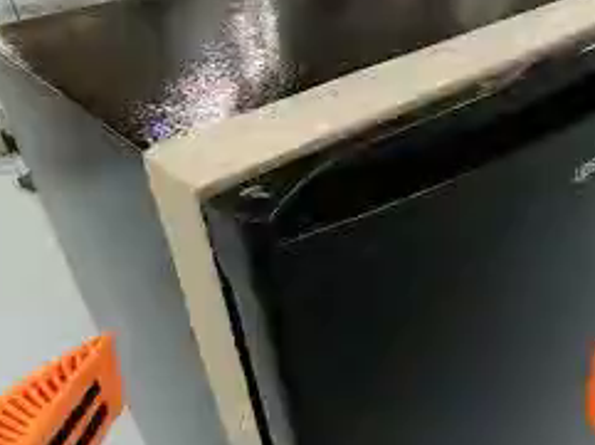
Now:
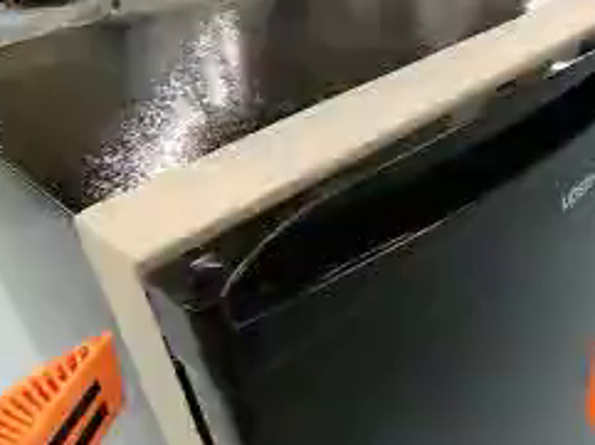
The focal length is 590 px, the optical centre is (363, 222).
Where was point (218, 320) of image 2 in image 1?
[266, 236]
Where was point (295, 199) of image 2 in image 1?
[337, 145]
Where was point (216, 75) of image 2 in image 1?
[264, 43]
